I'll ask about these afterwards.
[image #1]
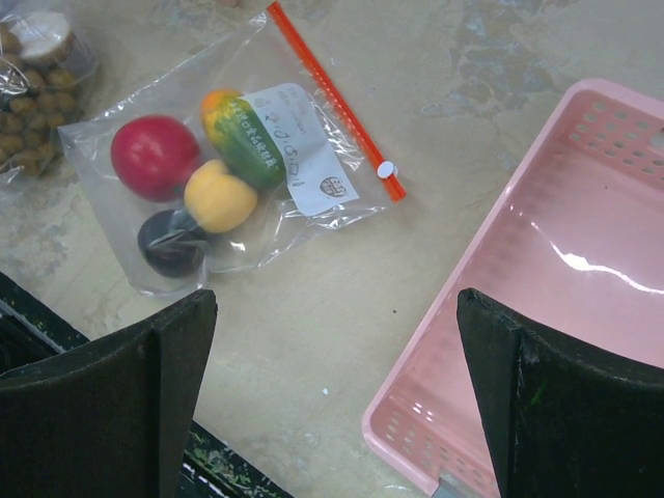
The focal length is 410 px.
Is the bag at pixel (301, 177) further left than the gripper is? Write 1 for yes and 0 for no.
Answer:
1
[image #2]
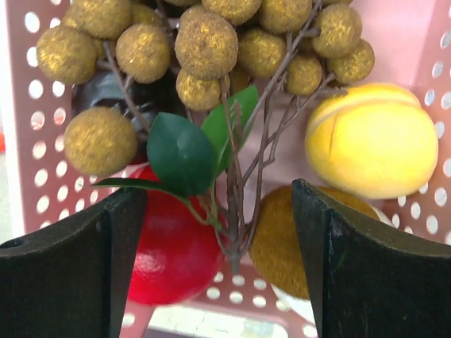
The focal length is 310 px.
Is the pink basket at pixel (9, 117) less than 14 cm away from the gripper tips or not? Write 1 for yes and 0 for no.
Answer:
1
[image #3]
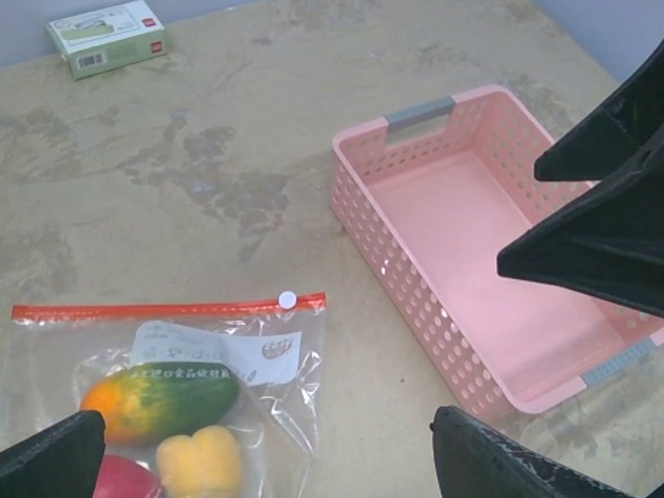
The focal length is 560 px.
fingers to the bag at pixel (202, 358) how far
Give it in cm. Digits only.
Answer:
28.2
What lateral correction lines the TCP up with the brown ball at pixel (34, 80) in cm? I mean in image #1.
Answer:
30.4 to the left
